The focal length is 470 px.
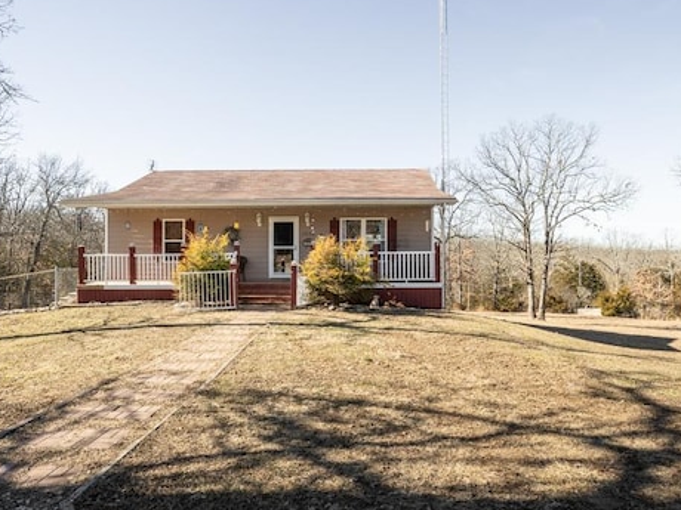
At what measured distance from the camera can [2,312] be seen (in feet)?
45.7

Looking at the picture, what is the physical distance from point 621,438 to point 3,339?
1081 cm

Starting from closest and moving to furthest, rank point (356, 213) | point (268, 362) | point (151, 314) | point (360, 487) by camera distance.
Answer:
point (360, 487) → point (268, 362) → point (151, 314) → point (356, 213)

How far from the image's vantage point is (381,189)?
49.3ft

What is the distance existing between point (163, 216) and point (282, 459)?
12.9 meters

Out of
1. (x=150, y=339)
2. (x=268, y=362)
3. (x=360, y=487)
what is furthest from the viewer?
(x=150, y=339)

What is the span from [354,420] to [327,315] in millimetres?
6205

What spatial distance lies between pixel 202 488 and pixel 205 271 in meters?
8.79

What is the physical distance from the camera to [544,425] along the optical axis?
476 cm

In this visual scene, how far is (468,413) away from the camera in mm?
5129

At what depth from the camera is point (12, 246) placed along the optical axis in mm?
29353

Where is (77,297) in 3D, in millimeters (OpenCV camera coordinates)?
(-7702, 1252, 14182)

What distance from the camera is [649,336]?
1600 cm

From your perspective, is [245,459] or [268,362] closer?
[245,459]

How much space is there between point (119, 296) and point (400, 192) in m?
8.93

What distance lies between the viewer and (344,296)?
1209 centimetres

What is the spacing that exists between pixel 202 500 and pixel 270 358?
3851 millimetres

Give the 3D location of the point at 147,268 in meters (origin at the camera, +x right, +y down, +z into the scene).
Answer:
(-5.77, 0.39, 14.38)

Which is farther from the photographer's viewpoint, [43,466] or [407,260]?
[407,260]

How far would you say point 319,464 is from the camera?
3.96m

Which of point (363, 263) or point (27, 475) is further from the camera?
point (363, 263)

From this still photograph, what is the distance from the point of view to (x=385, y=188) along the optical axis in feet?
50.0

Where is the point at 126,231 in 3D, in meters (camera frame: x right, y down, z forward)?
(-6.96, -0.78, 15.65)
